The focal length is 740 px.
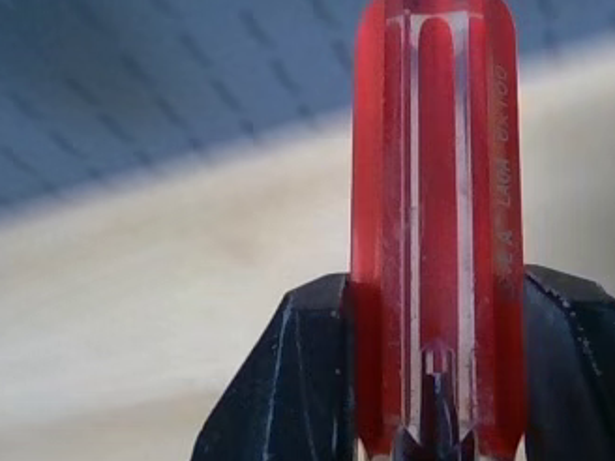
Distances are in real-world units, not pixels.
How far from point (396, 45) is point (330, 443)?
5.7cm

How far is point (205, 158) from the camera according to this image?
1.013 feet

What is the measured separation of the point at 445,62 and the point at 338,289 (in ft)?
0.111

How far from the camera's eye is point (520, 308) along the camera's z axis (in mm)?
90

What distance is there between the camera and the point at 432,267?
0.292 ft

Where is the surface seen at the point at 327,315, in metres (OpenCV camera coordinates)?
(0.002, 0.010, 0.084)

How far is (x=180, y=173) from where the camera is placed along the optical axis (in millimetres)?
311

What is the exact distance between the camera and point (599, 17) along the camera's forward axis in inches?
10.26

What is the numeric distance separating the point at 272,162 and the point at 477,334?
215mm

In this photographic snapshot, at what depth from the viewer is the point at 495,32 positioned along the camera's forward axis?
0.101 metres

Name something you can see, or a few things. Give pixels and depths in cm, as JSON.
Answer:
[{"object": "screwdriver", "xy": [434, 285], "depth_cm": 8.8}]

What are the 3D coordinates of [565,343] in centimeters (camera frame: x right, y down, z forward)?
(2.8, 1.2, 7.8)

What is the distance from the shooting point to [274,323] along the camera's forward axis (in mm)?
86

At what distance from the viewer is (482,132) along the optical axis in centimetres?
9.5

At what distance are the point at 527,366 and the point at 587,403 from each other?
0.022 m
